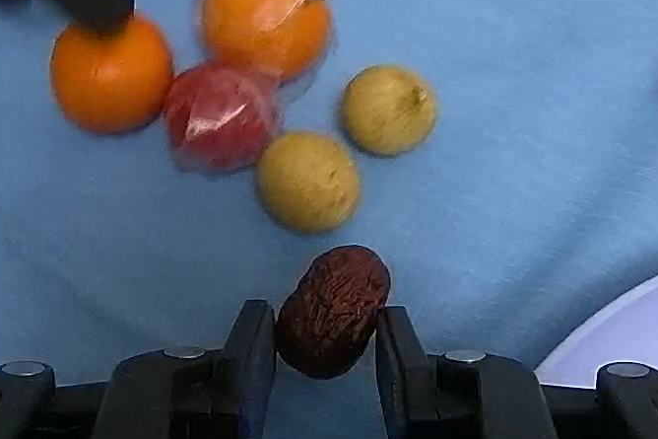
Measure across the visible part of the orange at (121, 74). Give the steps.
Physical size ~ 3.7 cm
Opposite edges: (51, 86), (173, 66)
Apparent size = sqrt((173 - 51)**2 + (86 - 66)**2) = 124 px
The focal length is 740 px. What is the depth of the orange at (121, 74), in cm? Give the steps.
Distance from the camera = focal length * physical size / apparent size = 740 * 3.7 / 124 = 22.1 cm
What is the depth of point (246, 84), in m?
0.205
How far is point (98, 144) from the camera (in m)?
0.216
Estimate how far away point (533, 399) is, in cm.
8.5
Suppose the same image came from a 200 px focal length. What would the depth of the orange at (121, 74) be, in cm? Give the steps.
Distance from the camera = focal length * physical size / apparent size = 200 * 3.7 / 124 = 6.0 cm
